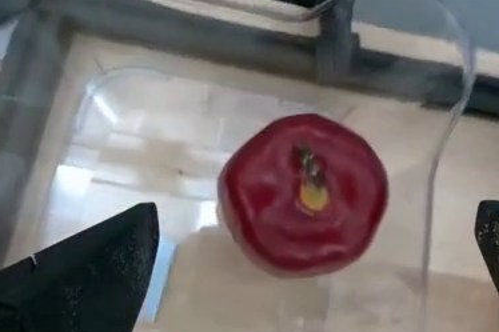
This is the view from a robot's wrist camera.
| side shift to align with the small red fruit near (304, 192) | 0.1 centimetres left |
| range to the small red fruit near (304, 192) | 15.6 centimetres |
